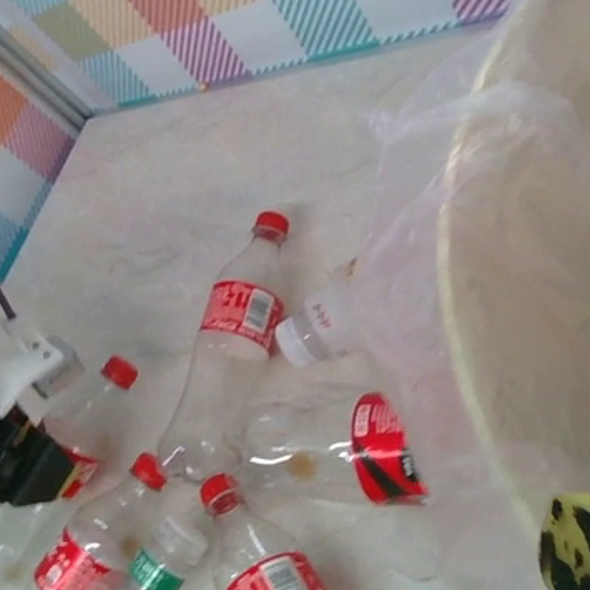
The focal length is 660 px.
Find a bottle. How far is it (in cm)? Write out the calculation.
Position in the image: (243, 311)
Edge pixels: (189, 477), (278, 213)
Apparent size = √((278 - 189)² + (477 - 213)²) = 279 px
True size ≈ 23.6 cm
Depth = focal length × true size / apparent size = 660 × 23.6 / 279 = 55.8 cm
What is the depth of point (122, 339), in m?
0.68
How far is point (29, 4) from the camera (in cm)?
84.5
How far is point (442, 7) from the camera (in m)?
0.62
